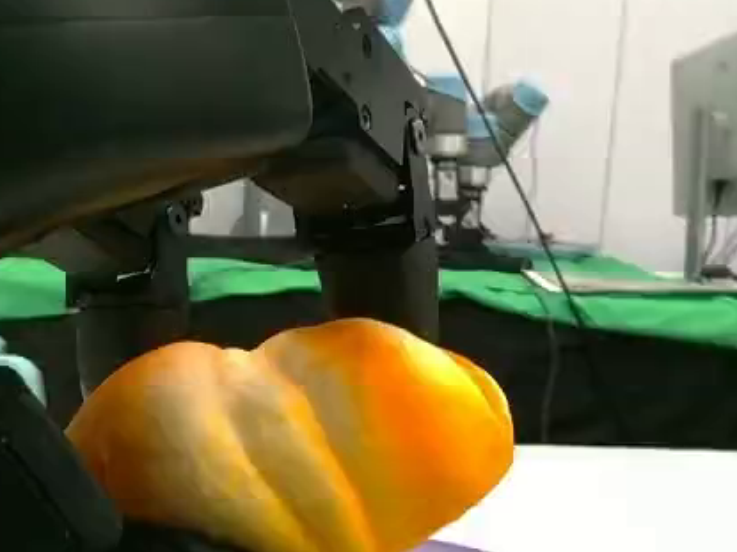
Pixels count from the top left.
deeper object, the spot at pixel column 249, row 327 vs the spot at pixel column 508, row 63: the spot at pixel column 508, row 63
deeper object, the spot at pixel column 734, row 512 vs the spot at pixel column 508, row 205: the spot at pixel column 508, row 205
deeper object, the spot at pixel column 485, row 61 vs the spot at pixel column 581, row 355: the spot at pixel column 485, row 61
